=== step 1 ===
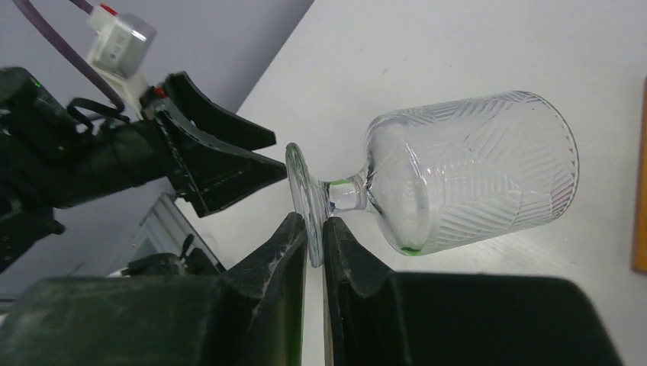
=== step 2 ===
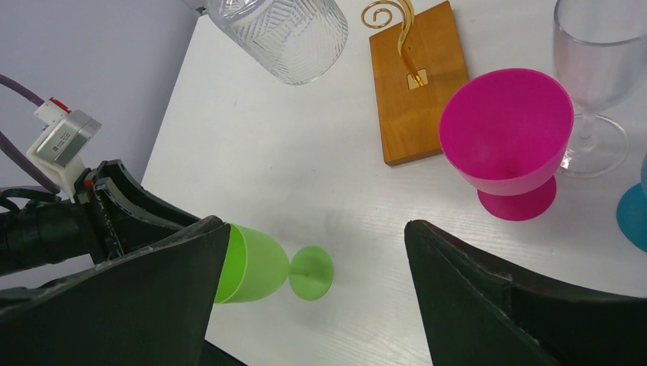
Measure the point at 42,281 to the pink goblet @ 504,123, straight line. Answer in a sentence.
Between the point at 42,281 and the pink goblet @ 504,123, the distance is 0.906m.
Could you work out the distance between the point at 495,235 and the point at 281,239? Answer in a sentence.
The point at 281,239 lies at a distance from the point at 495,235 of about 0.300m.
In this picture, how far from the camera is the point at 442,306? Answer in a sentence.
The depth of the point at 442,306 is 0.104m.
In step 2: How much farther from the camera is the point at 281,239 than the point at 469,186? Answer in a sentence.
The offset in depth of the point at 281,239 relative to the point at 469,186 is 0.130m.
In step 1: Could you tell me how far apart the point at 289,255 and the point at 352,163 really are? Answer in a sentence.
The real-world distance between the point at 289,255 and the point at 352,163 is approximately 0.433m.
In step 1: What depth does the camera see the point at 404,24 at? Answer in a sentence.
The point at 404,24 sits 0.560m from the camera.
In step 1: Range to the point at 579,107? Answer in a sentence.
Judging by eye, the point at 579,107 is 0.386m from the camera.
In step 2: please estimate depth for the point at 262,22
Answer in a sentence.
The camera is separated from the point at 262,22 by 0.192m.
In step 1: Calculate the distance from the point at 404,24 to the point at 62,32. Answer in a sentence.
The estimated distance from the point at 62,32 to the point at 404,24 is 0.543m.
